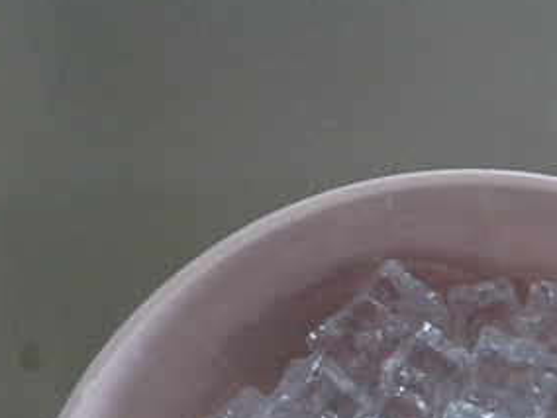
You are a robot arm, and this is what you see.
Q: Does the gap between the lens and the spot at pixel [332, 110] exceed 600 mm?
A: no
Q: How do the spot at pixel [355, 216] and the spot at pixel [322, 110] compare, which is closer to the camera?
A: The spot at pixel [355, 216] sits closer.
Q: Compared with the spot at pixel [230, 413], is the spot at pixel [212, 159] closer to the camera?
A: no
Q: How much distance separates the camera from the spot at pixel [363, 42]?
A: Its depth is about 303 mm.
Q: Can you tell how far the spot at pixel [97, 97] is from the camera?
A: The depth is 306 mm.
